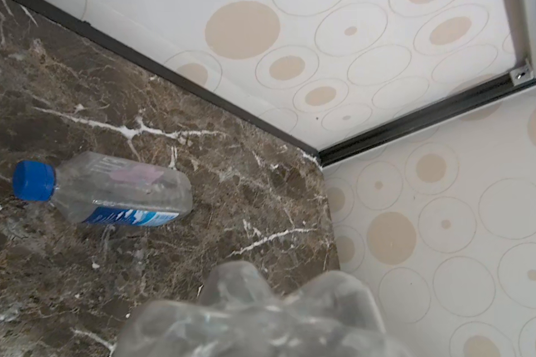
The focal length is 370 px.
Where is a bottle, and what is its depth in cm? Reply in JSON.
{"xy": [100, 188], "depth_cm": 32.5}
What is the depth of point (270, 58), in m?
0.579
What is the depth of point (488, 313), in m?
0.671
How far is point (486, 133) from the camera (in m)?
0.717
